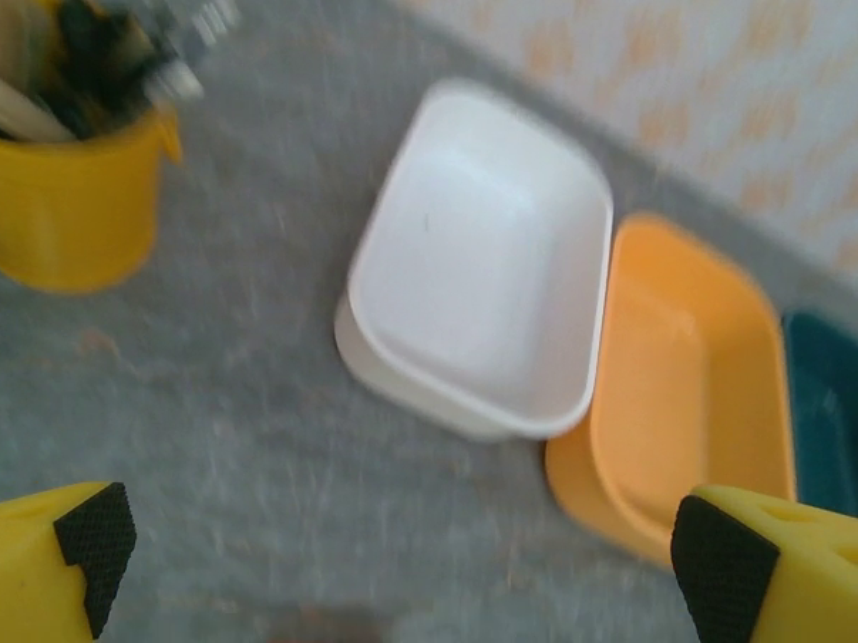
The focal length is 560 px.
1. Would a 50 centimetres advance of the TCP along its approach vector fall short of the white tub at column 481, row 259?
No.
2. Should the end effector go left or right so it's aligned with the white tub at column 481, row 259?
right
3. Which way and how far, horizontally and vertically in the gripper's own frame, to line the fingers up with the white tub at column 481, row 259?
6.0 centimetres right, then 8.6 centimetres down.
